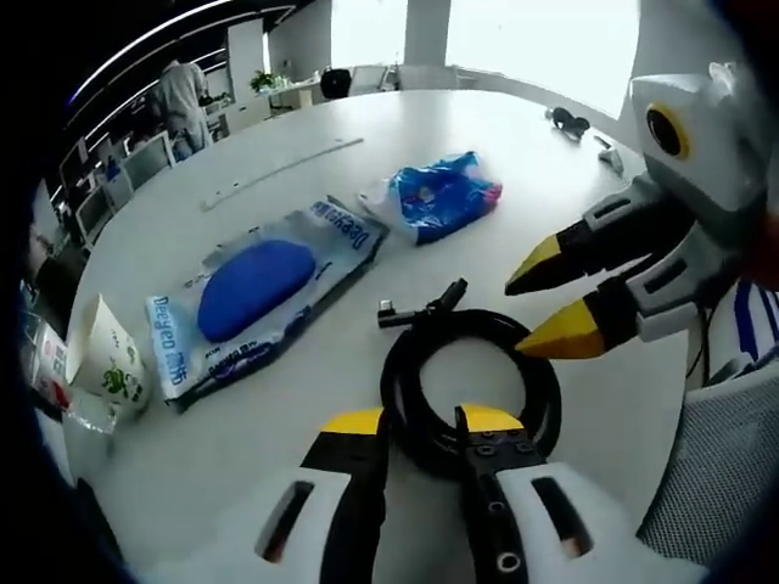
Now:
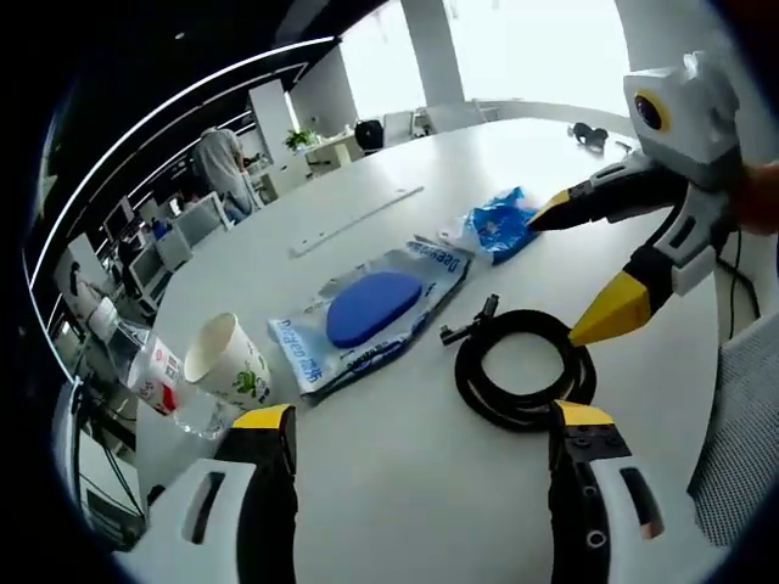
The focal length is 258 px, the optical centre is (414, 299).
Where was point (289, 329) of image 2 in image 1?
[164, 309]
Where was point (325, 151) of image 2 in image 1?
[289, 96]
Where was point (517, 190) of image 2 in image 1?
[470, 155]
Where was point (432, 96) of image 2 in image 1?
[411, 55]
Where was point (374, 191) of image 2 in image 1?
[310, 139]
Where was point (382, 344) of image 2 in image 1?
[249, 345]
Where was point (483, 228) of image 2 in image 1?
[414, 194]
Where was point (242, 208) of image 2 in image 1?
[194, 146]
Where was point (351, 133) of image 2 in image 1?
[317, 80]
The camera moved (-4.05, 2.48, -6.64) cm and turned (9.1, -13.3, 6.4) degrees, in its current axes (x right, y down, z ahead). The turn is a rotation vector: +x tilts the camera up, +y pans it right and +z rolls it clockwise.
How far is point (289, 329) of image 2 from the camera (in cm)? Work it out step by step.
Same point in image 1: (164, 309)
Lens distortion: too large to triangulate
Depth by eye ≈ 24.6 cm
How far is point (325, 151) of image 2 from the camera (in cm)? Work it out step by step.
Same point in image 1: (289, 96)
Lens distortion: too large to triangulate
Depth by eye ≈ 368.6 cm
